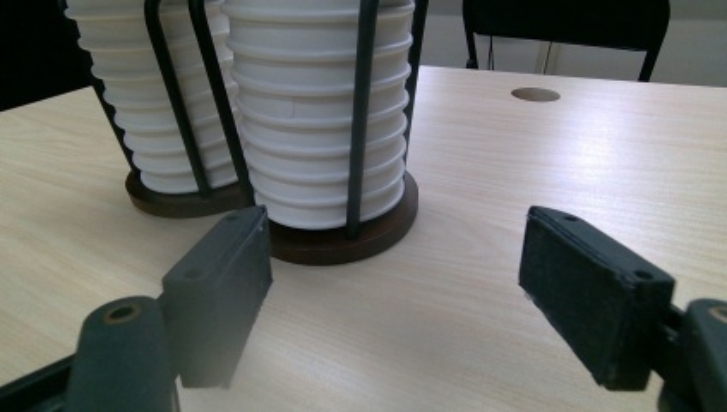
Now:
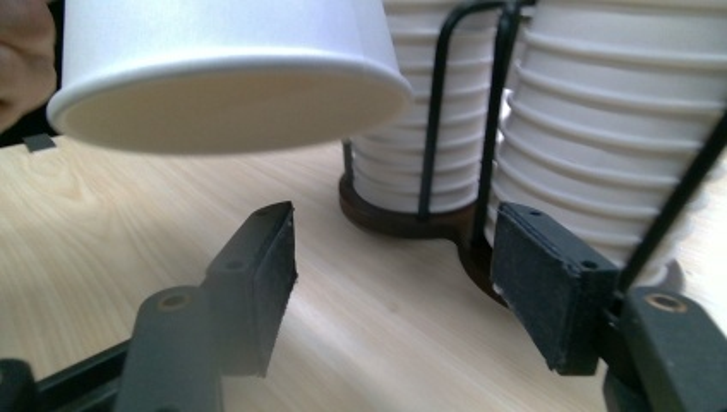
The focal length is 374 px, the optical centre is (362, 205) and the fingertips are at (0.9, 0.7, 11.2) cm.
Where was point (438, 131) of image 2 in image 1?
[186, 109]
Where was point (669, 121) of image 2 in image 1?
[327, 68]
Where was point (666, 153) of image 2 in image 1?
[336, 96]
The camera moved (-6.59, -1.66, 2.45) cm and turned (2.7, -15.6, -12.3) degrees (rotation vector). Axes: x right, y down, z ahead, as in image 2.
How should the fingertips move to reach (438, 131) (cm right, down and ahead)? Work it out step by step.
In image 1: (186, 109)
Lens distortion: small
Corrected for the turn = (186, 109) rotated by (-2.7, 15.6, 12.3) degrees = (319, 112)
Disparity in x = 319 - 438 = -119 px
Pixels from centre = 319 - 362 = -43 px
Depth = (focal length * move right - pixels from centre * move ahead) / disparity = (374 * (-6.59) - (-43) * 2.45) / (-119) = (-2464.66 - (-105.35)) / (-119) = -2359.31 / (-119) = 19.8 cm
Right of the camera = (x - centre x) * depth / focal length = (438 - 362) * 19.8 / 374 = 4.0 cm
Down from the camera = (y - centre y) * depth / focal length = (131 - 205) * 19.8 / 374 = -3.9 cm
From the fingertips = (right, down, depth) - fingertips = (4.0, -3.9, 19.8) - (0.9, 0.7, 11.2) = (3.1, -4.6, 8.6) cm
Would the fingertips close on that exact spot? no
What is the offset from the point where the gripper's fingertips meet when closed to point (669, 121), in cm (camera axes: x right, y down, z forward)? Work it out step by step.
In image 1: (327, 68)
Lens distortion: small
Corrected for the turn = (327, 68) rotated by (-2.7, 15.6, 12.3) degrees = (457, 92)
Disparity in x = 457 - 669 = -212 px
Pixels from centre = 457 - 362 = 95 px
Depth = (focal length * move right - pixels from centre * move ahead) / disparity = (374 * (-6.59) - 95 * 2.45) / (-212) = (-2464.66 - 232.75) / (-212) = -2697.41 / (-212) = 12.7 cm
Right of the camera = (x - centre x) * depth / focal length = (669 - 362) * 12.7 / 374 = 10.4 cm
Down from the camera = (y - centre y) * depth / focal length = (121 - 205) * 12.7 / 374 = -2.9 cm
From the fingertips = (right, down, depth) - fingertips = (10.4, -2.9, 12.7) - (0.9, 0.7, 11.2) = (9.5, -3.6, 1.5) cm
Would the fingertips close on that exact spot? no
